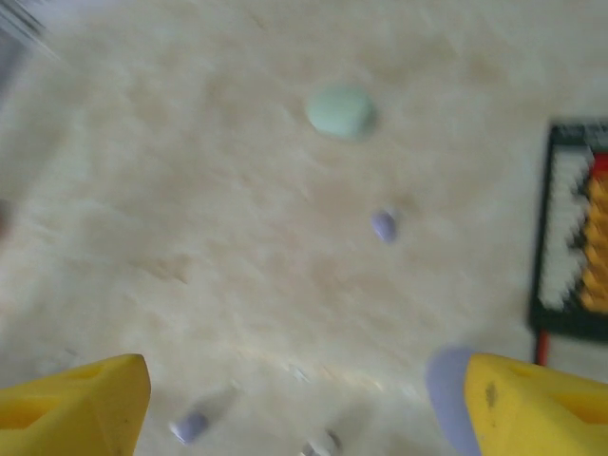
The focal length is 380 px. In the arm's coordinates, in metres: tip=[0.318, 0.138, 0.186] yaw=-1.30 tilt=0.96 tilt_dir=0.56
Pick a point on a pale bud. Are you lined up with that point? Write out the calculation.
Pale bud: pixel (323, 442)
Where the gripper would land, going straight down: (410, 396)
Gap right in the image ≈ -0.059 m
Gap up in the image ≈ -0.027 m
Image right, in the arm's axes = (cos(yaw), sin(yaw)) = (cos(-1.30), sin(-1.30)) = (0.267, -0.964)
Image up, in the arm's axes = (-sin(yaw), cos(yaw)) = (0.964, 0.267)
Move = gap right × image right + gap up × image up = -0.059 × (0.267, -0.964) + (-0.027) × (0.964, 0.267) = (-0.042, 0.050) m
Goal = tip + move = (0.318, 0.138) + (-0.042, 0.050) = (0.276, 0.188) m
Distance to move = √((-0.042)² + 0.050²) = 0.065 m
Lined up (within 0.02 m)? 0.065 ≥ 0.02, so no
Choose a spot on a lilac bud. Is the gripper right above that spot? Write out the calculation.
Lilac bud: pixel (382, 225)
Where the gripper would land, going straight down: (410, 396)
Gap right in the image ≈ -0.002 m
Gap up in the image ≈ 0.115 m
Image right, in the arm's axes = (cos(yaw), sin(yaw)) = (cos(-1.30), sin(-1.30)) = (0.267, -0.964)
Image up, in the arm's axes = (-sin(yaw), cos(yaw)) = (0.964, 0.267)
Move = gap right × image right + gap up × image up = -0.002 × (0.267, -0.964) + 0.115 × (0.964, 0.267) = (0.110, 0.033) m
Goal = tip + move = (0.318, 0.138) + (0.110, 0.033) = (0.428, 0.171) m
Distance to move = √(0.110² + 0.033²) = 0.115 m
Lined up (within 0.02 m)? 0.115 ≥ 0.02, so no
